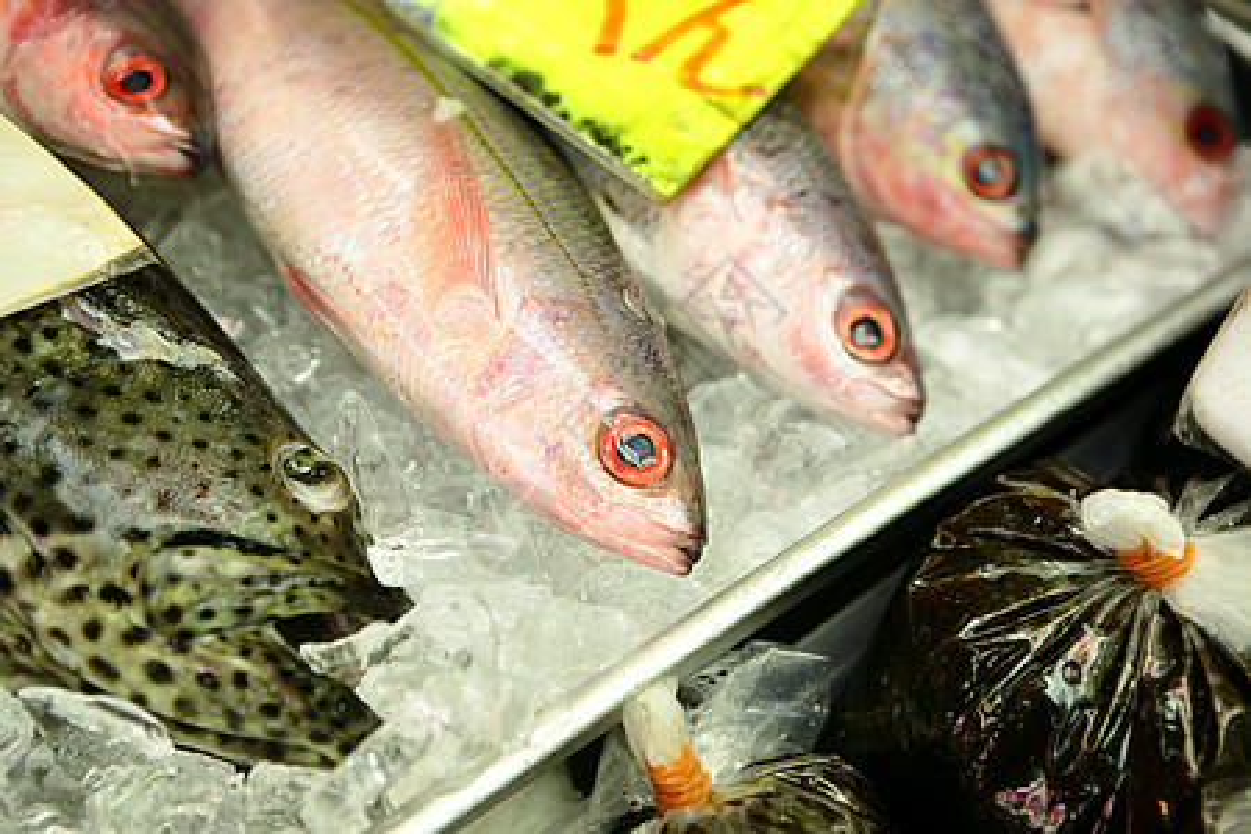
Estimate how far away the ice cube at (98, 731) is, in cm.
53.0
